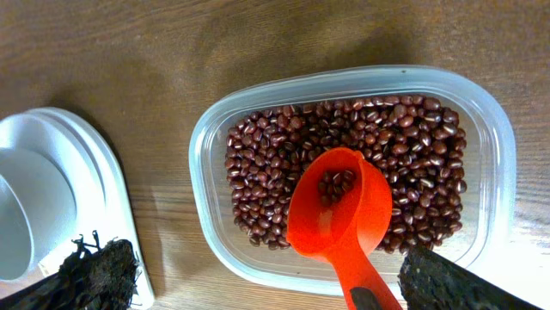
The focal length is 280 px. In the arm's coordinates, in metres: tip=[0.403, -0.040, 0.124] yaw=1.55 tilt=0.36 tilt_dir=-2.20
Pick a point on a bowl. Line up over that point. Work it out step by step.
Bowl: pixel (37, 201)
Going straight down, the gripper lands at: (310, 187)
Gap right in the picture ≈ -0.213 m
Gap up in the picture ≈ -0.031 m
Picture right, in the arm's axes = (cos(yaw), sin(yaw)) = (cos(1.55), sin(1.55)) = (0.021, 1.000)
Picture up, in the arm's axes = (-sin(yaw), cos(yaw)) = (-1.000, 0.021)
Move = gap right × picture right + gap up × picture up = -0.213 × (0.021, 1.000) + (-0.031) × (-1.000, 0.021) = (0.027, -0.214) m
Goal = tip + move = (0.403, -0.040) + (0.027, -0.214) = (0.430, -0.254) m
Distance to move = √(0.027² + (-0.214)²) = 0.216 m
Lined up to begin with (within 0.02 m)? 0.216 ≥ 0.02, so no
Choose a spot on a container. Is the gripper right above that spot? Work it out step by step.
Container: pixel (279, 269)
Going straight down, the gripper lands at: (310, 187)
Gap right in the picture ≈ -0.015 m
Gap up in the picture ≈ -0.051 m
Picture right, in the arm's axes = (cos(yaw), sin(yaw)) = (cos(1.55), sin(1.55)) = (0.021, 1.000)
Picture up, in the arm's axes = (-sin(yaw), cos(yaw)) = (-1.000, 0.021)
Move = gap right × picture right + gap up × picture up = -0.015 × (0.021, 1.000) + (-0.051) × (-1.000, 0.021) = (0.051, -0.016) m
Goal = tip + move = (0.403, -0.040) + (0.051, -0.016) = (0.454, -0.056) m
Distance to move = √(0.051² + (-0.016)²) = 0.053 m
Lined up (within 0.02 m)? 0.053 ≥ 0.02, so no
